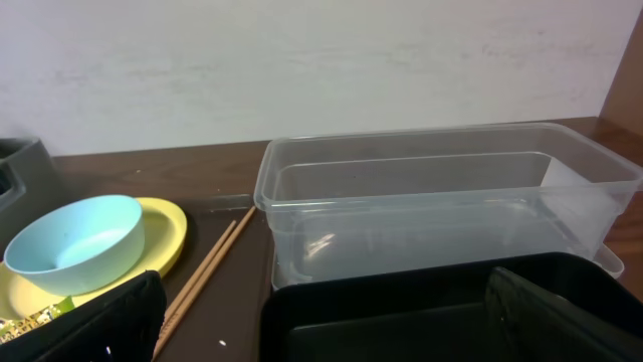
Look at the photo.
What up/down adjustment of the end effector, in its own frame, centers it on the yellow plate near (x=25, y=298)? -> Shift 162 mm down.
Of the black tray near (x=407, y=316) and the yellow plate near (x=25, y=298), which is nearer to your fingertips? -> It would be the black tray.
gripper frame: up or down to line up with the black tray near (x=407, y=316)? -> It's down.
